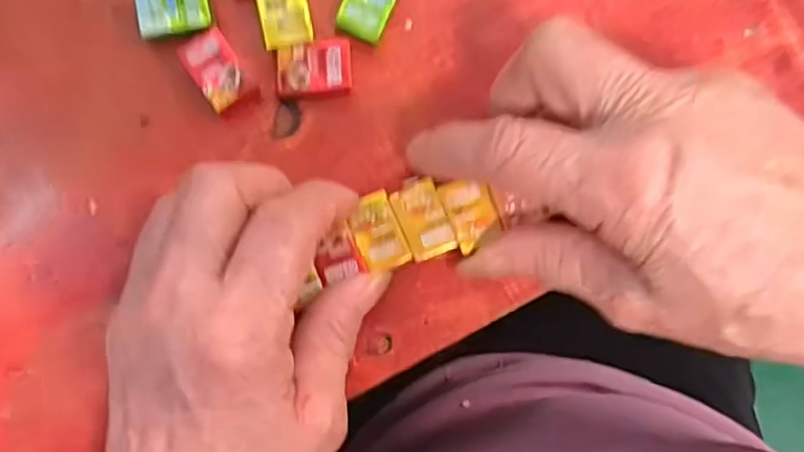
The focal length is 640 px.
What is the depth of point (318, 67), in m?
0.22
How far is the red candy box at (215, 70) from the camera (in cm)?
22.5
